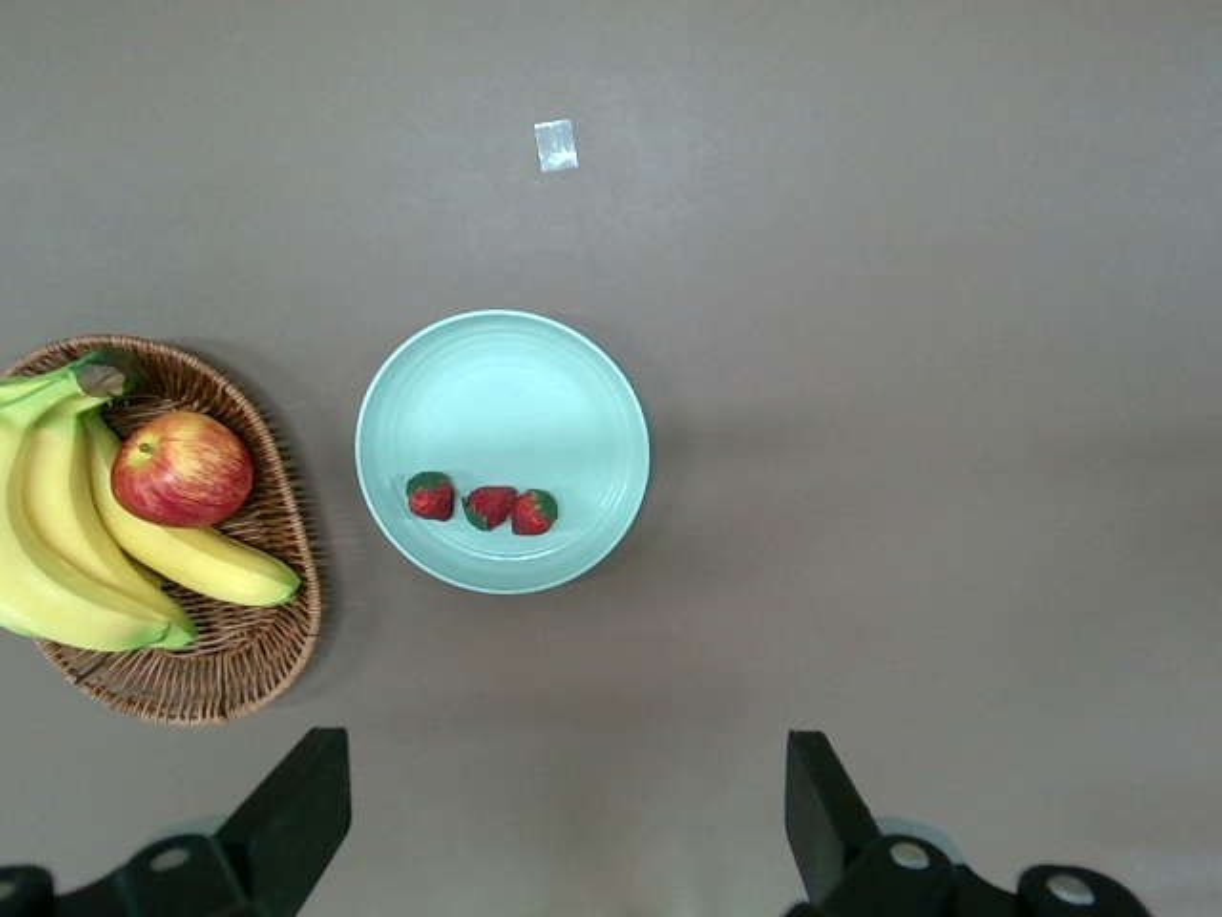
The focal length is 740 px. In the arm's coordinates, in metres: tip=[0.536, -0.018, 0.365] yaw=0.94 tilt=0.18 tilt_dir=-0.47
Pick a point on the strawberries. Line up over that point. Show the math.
Strawberries: at (487, 509)
Going straight down, the gripper lands at: (585, 417)
Gap right in the image ≈ -0.070 m
Gap up in the image ≈ -0.057 m
Image right, in the arm's axes = (cos(yaw), sin(yaw)) = (cos(0.94), sin(0.94)) = (0.590, 0.808)
Image up, in the arm's axes = (-sin(yaw), cos(yaw)) = (-0.808, 0.590)
Move = gap right · image right + gap up · image up = -0.070 · (0.590, 0.808) + (-0.057) · (-0.808, 0.590) = (0.005, -0.090) m
New position = tip + move = (0.536, -0.018) + (0.005, -0.090) = (0.541, -0.108) m
Distance to move = √(0.005² + (-0.090)²) = 0.090 m
Lined up before the move (within 0.02 m)? 0.090 ≥ 0.02, so no
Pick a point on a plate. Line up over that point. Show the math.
Plate: at (506, 392)
Going straight down, the gripper lands at: (585, 417)
Gap right in the image ≈ -0.054 m
Gap up in the image ≈ 0.018 m
Image right, in the arm's axes = (cos(yaw), sin(yaw)) = (cos(0.94), sin(0.94)) = (0.590, 0.808)
Image up, in the arm's axes = (-sin(yaw), cos(yaw)) = (-0.808, 0.590)
Move = gap right · image right + gap up · image up = -0.054 · (0.590, 0.808) + 0.018 · (-0.808, 0.590) = (-0.046, -0.033) m
New position = tip + move = (0.536, -0.018) + (-0.046, -0.033) = (0.490, -0.051) m
Distance to move = √((-0.046)² + (-0.033)²) = 0.057 m
Lined up before the move (within 0.02 m)? 0.057 ≥ 0.02, so no
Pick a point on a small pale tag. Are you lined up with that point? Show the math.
Small pale tag: at (556, 148)
Going straight down, the gripper lands at: (585, 417)
Gap right in the image ≈ -0.013 m
Gap up in the image ≈ 0.177 m
Image right, in the arm's axes = (cos(yaw), sin(yaw)) = (cos(0.94), sin(0.94)) = (0.590, 0.808)
Image up, in the arm's axes = (-sin(yaw), cos(yaw)) = (-0.808, 0.590)
Move = gap right · image right + gap up · image up = -0.013 · (0.590, 0.808) + 0.177 · (-0.808, 0.590) = (-0.151, 0.094) m
New position = tip + move = (0.536, -0.018) + (-0.151, 0.094) = (0.385, 0.076) m
Distance to move = √((-0.151)² + 0.094²) = 0.178 m
Lined up (within 0.02 m)? 0.178 ≥ 0.02, so no
